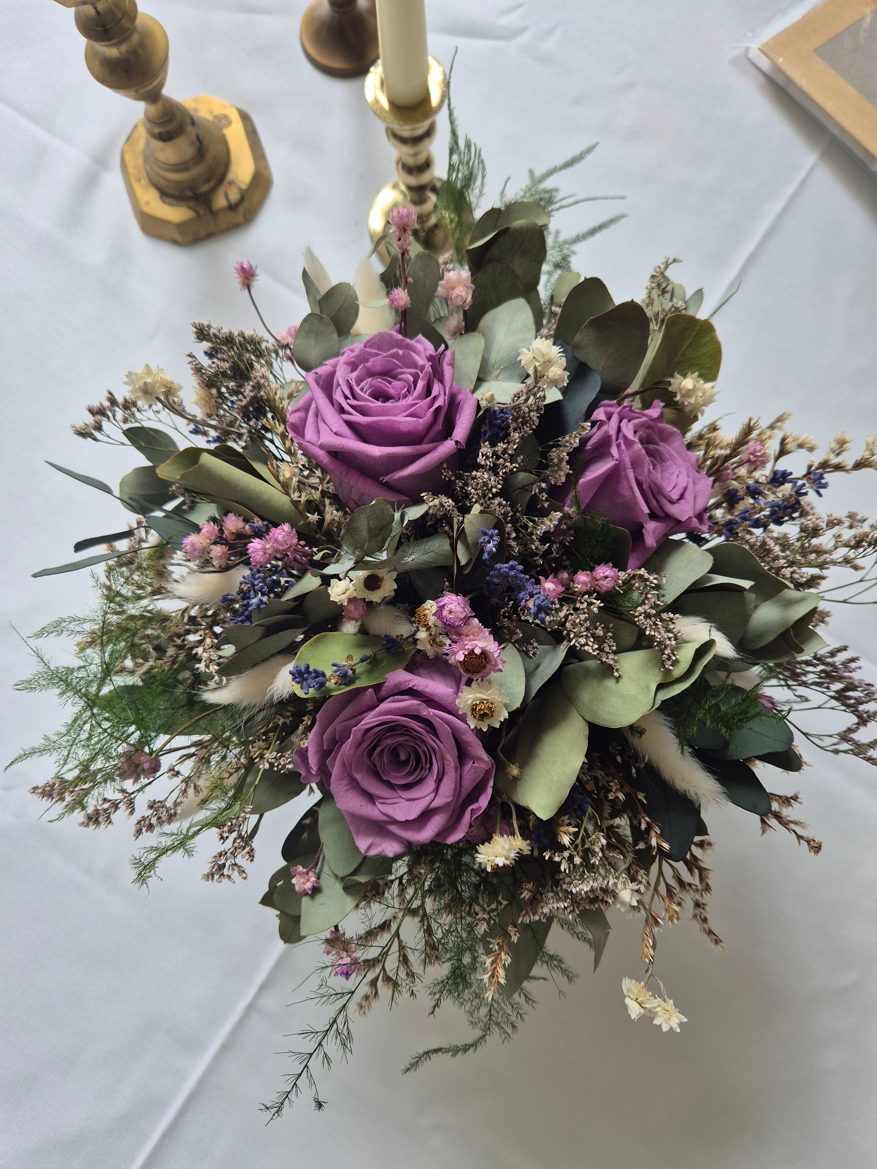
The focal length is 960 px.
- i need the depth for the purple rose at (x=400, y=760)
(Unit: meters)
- About 0.297 meters.
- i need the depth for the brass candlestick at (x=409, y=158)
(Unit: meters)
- About 0.454 meters.
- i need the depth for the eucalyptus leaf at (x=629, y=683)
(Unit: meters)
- About 0.290 meters.
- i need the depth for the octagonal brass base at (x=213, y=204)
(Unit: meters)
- About 0.499 meters.
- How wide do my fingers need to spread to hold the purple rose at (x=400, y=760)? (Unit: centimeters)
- 5.5 centimeters or so.
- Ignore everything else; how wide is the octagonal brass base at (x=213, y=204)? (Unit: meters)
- About 0.076 meters across.
